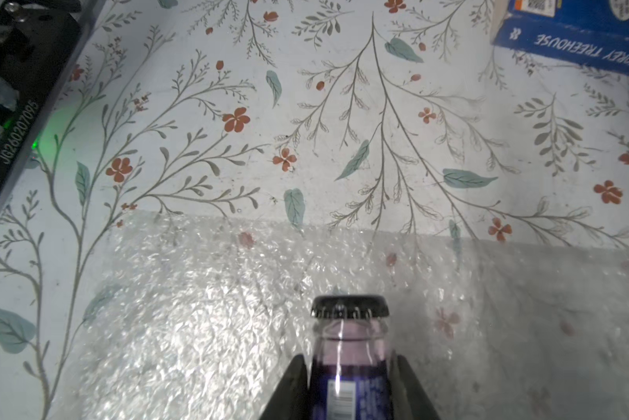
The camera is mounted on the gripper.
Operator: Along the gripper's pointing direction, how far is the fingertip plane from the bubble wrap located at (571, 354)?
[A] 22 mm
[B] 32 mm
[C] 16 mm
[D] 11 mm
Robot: [B]
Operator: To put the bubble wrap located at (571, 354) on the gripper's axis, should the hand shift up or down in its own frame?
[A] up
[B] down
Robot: [B]
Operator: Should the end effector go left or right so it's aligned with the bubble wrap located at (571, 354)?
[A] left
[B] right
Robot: [B]
